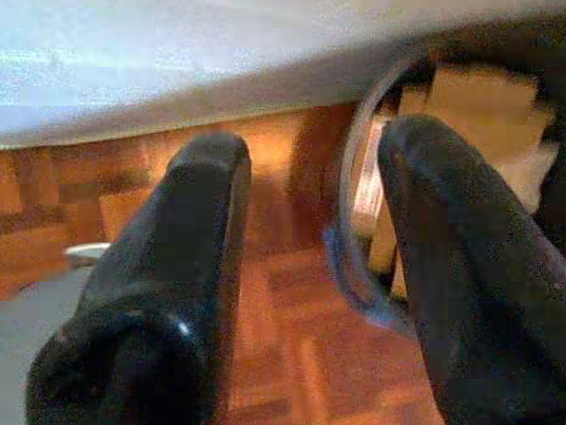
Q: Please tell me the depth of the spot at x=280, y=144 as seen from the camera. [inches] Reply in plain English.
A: From the lens, the spot at x=280, y=144 is about 28.9 in away.
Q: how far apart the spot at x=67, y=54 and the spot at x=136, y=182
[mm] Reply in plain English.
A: The segment joining the spot at x=67, y=54 and the spot at x=136, y=182 has a length of 331 mm.
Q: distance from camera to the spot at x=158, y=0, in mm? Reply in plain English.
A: The spot at x=158, y=0 lies at roughly 329 mm from the camera.
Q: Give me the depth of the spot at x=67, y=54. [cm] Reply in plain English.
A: Along the camera's viewing axis, the spot at x=67, y=54 is 39.4 cm out.
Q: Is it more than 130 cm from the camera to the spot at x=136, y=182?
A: No
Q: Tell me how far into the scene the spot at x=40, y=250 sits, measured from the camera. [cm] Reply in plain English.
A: The spot at x=40, y=250 appears at a camera distance of 71.6 cm.
